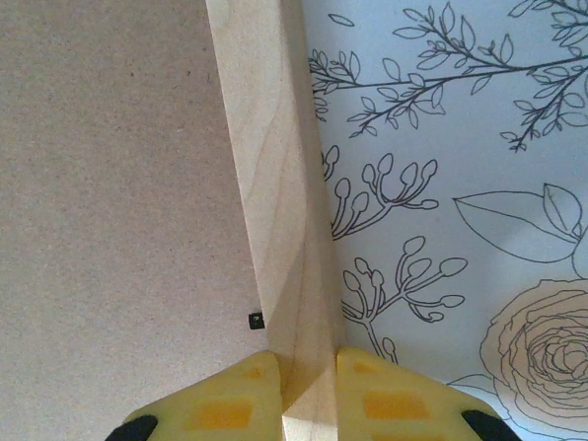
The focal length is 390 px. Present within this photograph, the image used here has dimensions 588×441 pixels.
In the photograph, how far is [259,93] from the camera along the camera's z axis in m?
0.08

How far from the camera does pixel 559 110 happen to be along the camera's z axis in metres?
0.07

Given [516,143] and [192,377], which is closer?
[516,143]

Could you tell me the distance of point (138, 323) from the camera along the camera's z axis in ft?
0.39

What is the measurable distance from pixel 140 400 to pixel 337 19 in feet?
0.41

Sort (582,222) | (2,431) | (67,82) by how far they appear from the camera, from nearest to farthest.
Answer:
1. (582,222)
2. (67,82)
3. (2,431)

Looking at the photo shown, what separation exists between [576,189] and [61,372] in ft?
0.53

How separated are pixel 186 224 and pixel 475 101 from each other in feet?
0.25

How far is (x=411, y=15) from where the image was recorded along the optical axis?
0.252 ft

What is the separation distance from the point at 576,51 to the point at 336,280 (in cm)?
6.7

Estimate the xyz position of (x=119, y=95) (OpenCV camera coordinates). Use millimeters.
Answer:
(-45, -33, 101)

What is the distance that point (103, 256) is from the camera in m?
0.12

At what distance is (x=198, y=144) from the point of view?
0.321ft

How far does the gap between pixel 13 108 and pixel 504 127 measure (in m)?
0.13

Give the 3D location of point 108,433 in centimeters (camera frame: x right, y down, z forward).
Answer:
(-6.5, 7.5, 13.5)

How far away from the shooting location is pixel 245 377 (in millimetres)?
77

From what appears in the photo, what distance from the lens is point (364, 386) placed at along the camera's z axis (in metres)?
0.07

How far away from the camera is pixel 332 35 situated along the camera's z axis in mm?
82

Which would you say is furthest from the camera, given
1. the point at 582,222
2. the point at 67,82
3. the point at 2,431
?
the point at 2,431

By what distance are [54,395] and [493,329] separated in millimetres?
146

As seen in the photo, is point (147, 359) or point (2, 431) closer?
point (147, 359)

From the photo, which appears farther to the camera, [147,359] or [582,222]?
[147,359]

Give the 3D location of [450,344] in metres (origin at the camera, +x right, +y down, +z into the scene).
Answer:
(0.037, 0.030, 0.091)
